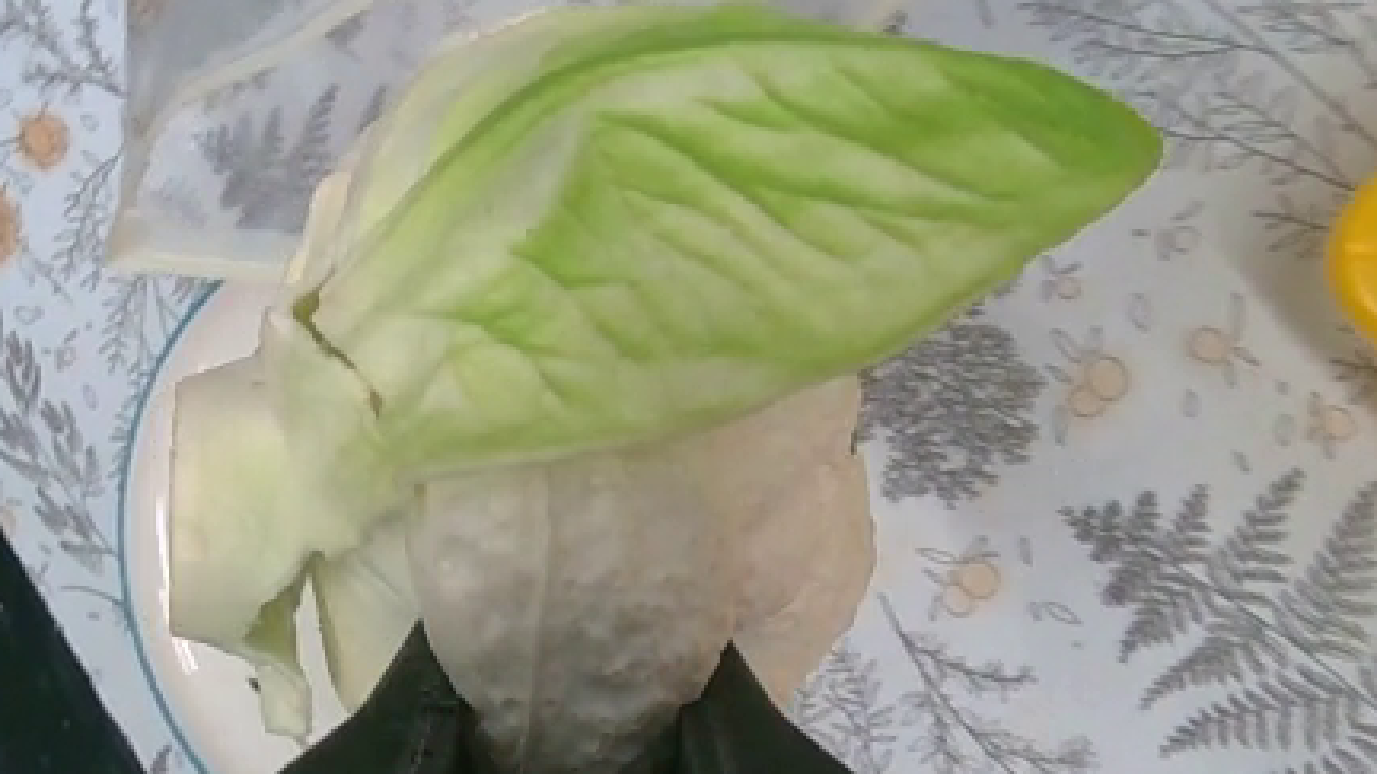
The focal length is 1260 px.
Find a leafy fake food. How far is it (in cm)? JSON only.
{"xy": [543, 409], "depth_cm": 10.7}
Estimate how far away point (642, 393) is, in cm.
10.7
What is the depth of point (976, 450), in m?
0.32
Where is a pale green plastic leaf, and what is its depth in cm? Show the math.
Location: (734, 205)
Edge pixels: (381, 436), (956, 52)
Span in the image = sqrt((956 - 381)^2 + (436 - 52)^2) = 691 px
Actual span ≈ 5.9 cm
Depth = focal length * actual span / span in the image = 1260 * 5.9 / 691 = 10.8 cm
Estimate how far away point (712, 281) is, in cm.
10.6
